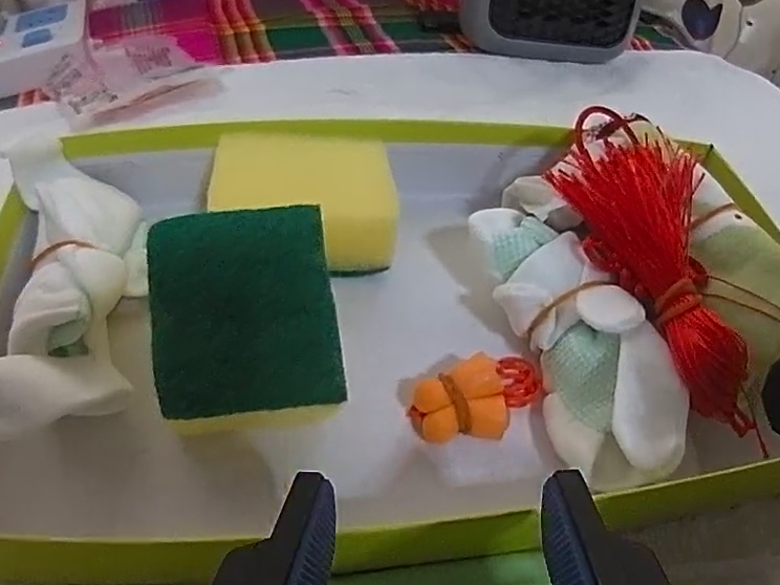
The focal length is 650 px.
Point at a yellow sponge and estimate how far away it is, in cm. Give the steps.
Pixel: (264, 170)
Edge pixels: (208, 194), (397, 210)
Size in the image = sqrt((397 - 208)**2 + (210 - 194)**2) = 190 px
Real size ~ 6.0 cm
Distance from the camera = focal length * real size / size in the image = 650 * 6.0 / 190 = 20.5 cm
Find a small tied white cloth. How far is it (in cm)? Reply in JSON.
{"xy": [55, 369], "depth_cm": 14.3}
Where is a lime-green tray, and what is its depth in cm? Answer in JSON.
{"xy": [25, 559], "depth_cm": 11.9}
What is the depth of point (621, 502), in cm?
14.7
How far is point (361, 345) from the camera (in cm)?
19.8
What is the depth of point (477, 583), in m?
0.152
